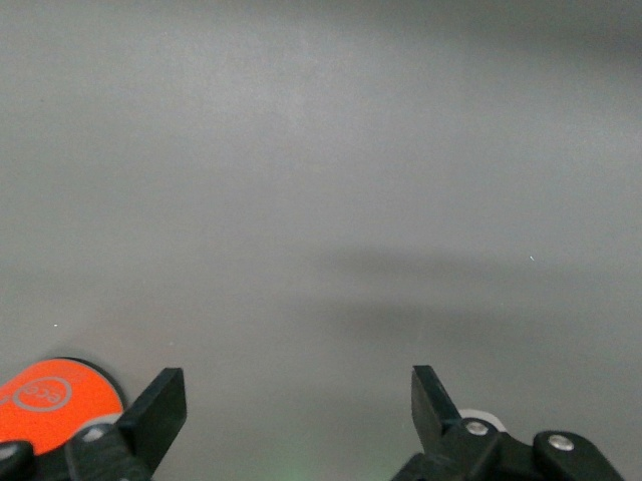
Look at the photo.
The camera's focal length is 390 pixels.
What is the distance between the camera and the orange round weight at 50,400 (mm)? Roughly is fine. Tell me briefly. I'd say 528 mm.
